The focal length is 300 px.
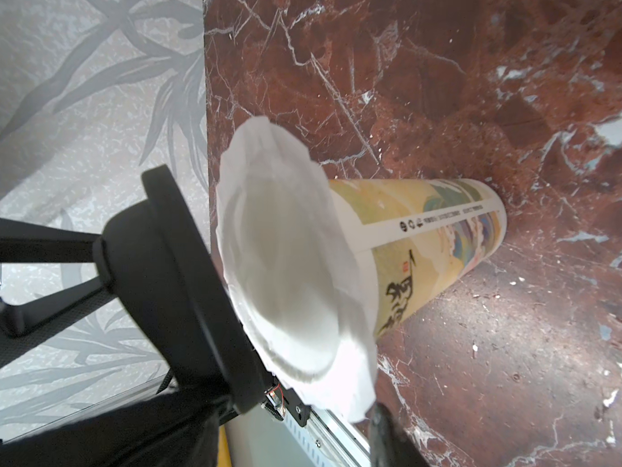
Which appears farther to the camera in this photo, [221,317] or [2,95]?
[2,95]

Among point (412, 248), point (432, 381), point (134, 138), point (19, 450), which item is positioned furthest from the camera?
point (134, 138)

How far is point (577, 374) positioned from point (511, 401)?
0.050m

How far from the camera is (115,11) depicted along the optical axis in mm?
476

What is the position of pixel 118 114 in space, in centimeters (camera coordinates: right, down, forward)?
(-34.2, -19.6, 52.0)

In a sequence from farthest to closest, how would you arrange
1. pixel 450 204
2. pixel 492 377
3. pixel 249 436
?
1. pixel 249 436
2. pixel 492 377
3. pixel 450 204

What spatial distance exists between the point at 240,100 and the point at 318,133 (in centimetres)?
18.0

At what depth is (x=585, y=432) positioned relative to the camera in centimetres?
20.3

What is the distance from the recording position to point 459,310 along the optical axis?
25.1 centimetres

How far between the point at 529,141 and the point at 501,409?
0.183 metres

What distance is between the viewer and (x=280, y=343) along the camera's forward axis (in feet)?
0.444

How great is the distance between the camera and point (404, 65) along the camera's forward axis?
0.255 meters

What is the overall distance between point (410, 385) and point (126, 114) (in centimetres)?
58.9

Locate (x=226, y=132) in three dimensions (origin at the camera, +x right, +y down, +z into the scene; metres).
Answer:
(-0.143, -0.157, 0.504)

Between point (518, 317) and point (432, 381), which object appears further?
point (432, 381)

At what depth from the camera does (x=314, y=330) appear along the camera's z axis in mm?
114

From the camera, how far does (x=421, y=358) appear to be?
285 mm

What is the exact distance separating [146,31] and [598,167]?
622 mm

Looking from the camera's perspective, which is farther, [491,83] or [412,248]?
[491,83]

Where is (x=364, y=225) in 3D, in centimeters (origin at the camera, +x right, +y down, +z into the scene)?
(1.9, -0.3, 11.4)

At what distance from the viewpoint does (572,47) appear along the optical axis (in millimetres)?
181

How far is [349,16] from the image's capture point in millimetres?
287

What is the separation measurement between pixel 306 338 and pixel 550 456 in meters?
0.222
